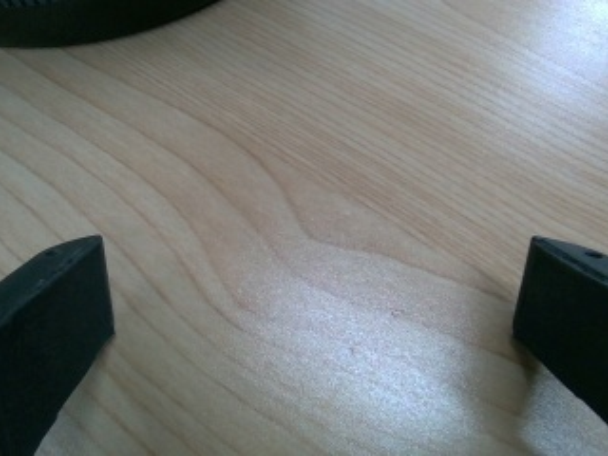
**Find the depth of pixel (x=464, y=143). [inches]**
about 5in

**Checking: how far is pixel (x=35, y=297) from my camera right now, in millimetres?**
about 60mm

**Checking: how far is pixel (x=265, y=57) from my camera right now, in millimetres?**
about 137mm

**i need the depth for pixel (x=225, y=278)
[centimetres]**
about 10cm

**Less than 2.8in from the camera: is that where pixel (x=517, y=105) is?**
no

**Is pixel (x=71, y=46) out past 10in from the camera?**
no

